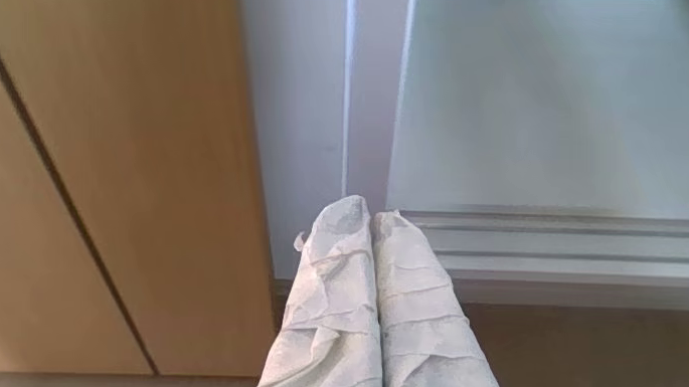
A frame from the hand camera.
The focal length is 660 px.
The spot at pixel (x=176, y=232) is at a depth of 550 millimeters.
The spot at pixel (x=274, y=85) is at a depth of 584 millimeters.
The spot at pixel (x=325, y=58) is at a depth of 563 millimeters.
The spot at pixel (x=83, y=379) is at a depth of 779 millimeters.
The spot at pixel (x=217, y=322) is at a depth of 673 millimeters.
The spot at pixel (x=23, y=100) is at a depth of 429 millimeters.
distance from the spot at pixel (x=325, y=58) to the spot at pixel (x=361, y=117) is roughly 84 millimeters
